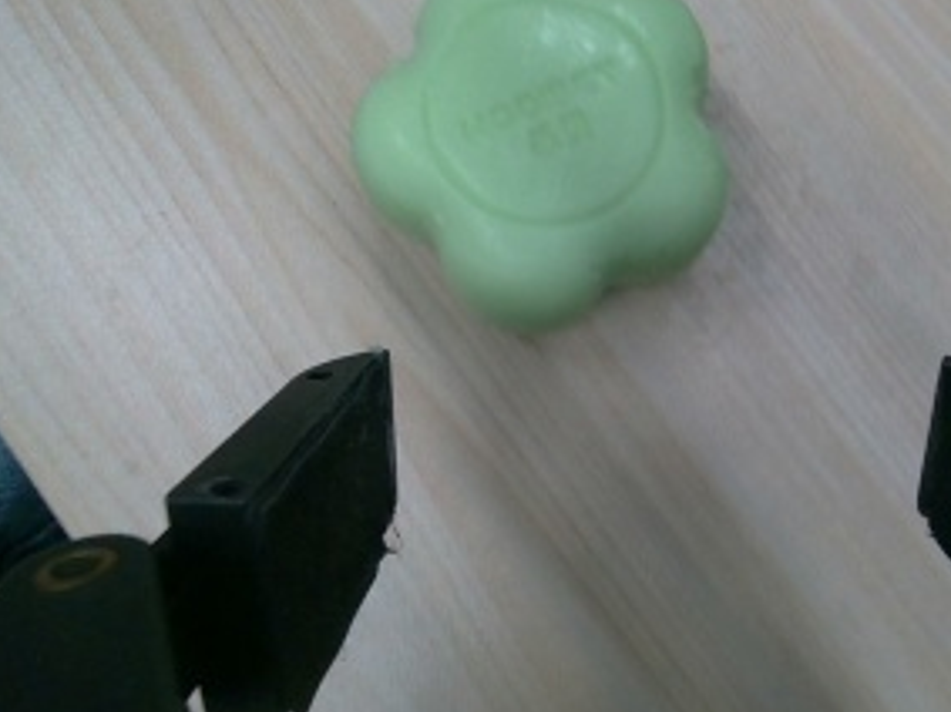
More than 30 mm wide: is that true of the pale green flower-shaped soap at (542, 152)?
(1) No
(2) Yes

2

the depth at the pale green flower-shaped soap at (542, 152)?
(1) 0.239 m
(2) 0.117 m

2

